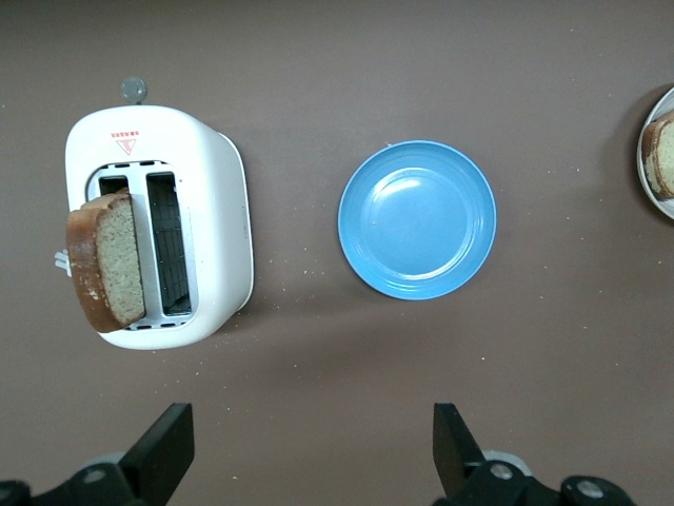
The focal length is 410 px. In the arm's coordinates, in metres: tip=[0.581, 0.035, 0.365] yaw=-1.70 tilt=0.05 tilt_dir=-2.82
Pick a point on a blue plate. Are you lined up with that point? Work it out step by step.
Blue plate: pixel (417, 208)
Spot straight below the gripper: (326, 266)
Error right in the picture ≈ 0.119 m
Error up in the picture ≈ 0.074 m
Picture right, in the arm's axes = (cos(yaw), sin(yaw)) = (cos(-1.70), sin(-1.70)) = (-0.129, -0.992)
Picture up, in the arm's axes = (-sin(yaw), cos(yaw)) = (0.992, -0.129)
Move = error right × picture right + error up × picture up = 0.119 × (-0.129, -0.992) + 0.074 × (0.992, -0.129) = (0.058, -0.128) m
Goal = tip + move = (0.581, 0.035) + (0.058, -0.128) = (0.639, -0.093) m
Length of the move = √(0.058² + (-0.128)²) = 0.141 m
Lined up (within 0.02 m)? 0.141 ≥ 0.02, so no
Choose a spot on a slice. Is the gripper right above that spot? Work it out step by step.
Slice: pixel (101, 231)
Spot straight below the gripper: (326, 266)
Error right in the picture ≈ -0.164 m
Error up in the picture ≈ 0.066 m
Picture right, in the arm's axes = (cos(yaw), sin(yaw)) = (cos(-1.70), sin(-1.70)) = (-0.129, -0.992)
Picture up, in the arm's axes = (-sin(yaw), cos(yaw)) = (0.992, -0.129)
Move = error right × picture right + error up × picture up = -0.164 × (-0.129, -0.992) + 0.066 × (0.992, -0.129) = (0.087, 0.154) m
Goal = tip + move = (0.581, 0.035) + (0.087, 0.154) = (0.668, 0.189) m
Length of the move = √(0.087² + 0.154²) = 0.177 m
Lined up (within 0.02 m)? 0.177 ≥ 0.02, so no
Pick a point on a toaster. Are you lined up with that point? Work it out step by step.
Toaster: pixel (179, 168)
Spot straight below the gripper: (326, 266)
Error right in the picture ≈ -0.124 m
Error up in the picture ≈ 0.117 m
Picture right, in the arm's axes = (cos(yaw), sin(yaw)) = (cos(-1.70), sin(-1.70)) = (-0.129, -0.992)
Picture up, in the arm's axes = (-sin(yaw), cos(yaw)) = (0.992, -0.129)
Move = error right × picture right + error up × picture up = -0.124 × (-0.129, -0.992) + 0.117 × (0.992, -0.129) = (0.132, 0.108) m
Goal = tip + move = (0.581, 0.035) + (0.132, 0.108) = (0.713, 0.143) m
Length of the move = √(0.132² + 0.108²) = 0.171 m
Lined up (within 0.02 m)? 0.171 ≥ 0.02, so no
